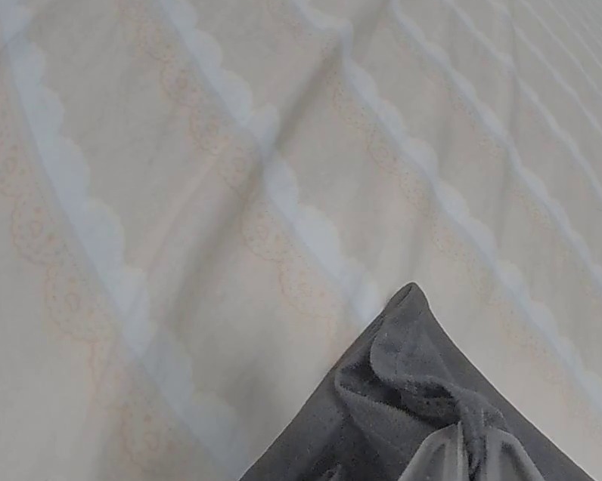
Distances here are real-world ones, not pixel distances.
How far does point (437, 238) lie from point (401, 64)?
4.66 inches

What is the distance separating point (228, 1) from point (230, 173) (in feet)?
0.368

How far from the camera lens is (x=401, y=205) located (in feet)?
0.617

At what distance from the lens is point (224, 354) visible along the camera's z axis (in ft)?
0.466

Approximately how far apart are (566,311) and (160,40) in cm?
26.2

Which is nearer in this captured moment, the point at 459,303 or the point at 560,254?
the point at 459,303

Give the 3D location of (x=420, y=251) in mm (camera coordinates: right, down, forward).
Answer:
(55, 5, 181)

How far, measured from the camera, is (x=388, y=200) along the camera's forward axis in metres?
0.187

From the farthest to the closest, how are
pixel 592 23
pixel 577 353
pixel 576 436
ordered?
pixel 592 23 > pixel 577 353 > pixel 576 436

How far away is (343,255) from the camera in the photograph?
169mm

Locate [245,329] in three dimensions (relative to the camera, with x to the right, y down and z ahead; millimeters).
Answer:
(-21, 32, 147)

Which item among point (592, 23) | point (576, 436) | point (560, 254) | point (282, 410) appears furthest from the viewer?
point (592, 23)

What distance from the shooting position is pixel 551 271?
20.0cm

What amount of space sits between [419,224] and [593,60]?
402 millimetres

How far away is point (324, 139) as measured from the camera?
190 millimetres

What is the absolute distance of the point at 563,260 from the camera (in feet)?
0.681

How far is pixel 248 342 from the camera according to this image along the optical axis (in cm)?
14.6

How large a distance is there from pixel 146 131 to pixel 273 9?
0.110 metres

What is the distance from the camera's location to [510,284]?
18.8cm

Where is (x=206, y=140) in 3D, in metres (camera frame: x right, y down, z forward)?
(-0.041, -0.041, 0.171)

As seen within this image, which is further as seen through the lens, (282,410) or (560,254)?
(560,254)

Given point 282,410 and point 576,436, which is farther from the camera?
point 576,436

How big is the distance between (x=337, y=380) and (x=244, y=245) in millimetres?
62
